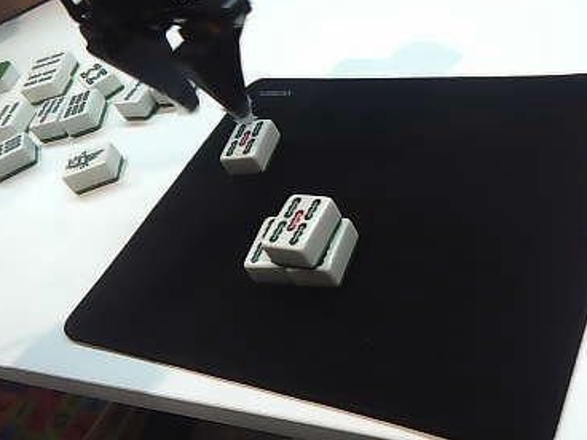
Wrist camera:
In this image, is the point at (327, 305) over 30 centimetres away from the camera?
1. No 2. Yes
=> 2
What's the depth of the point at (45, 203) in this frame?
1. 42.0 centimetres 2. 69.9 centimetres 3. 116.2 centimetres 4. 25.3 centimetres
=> 2
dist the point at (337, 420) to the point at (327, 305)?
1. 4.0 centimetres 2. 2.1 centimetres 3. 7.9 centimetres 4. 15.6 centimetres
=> 3
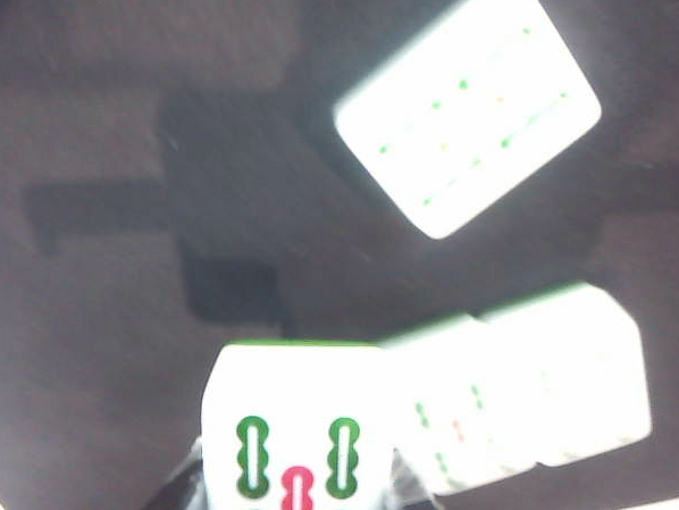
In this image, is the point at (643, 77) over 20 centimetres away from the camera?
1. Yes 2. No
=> 2
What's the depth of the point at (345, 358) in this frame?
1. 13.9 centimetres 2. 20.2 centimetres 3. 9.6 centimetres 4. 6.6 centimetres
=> 3
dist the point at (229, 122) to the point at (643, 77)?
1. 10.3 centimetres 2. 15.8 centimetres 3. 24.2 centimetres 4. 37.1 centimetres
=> 1
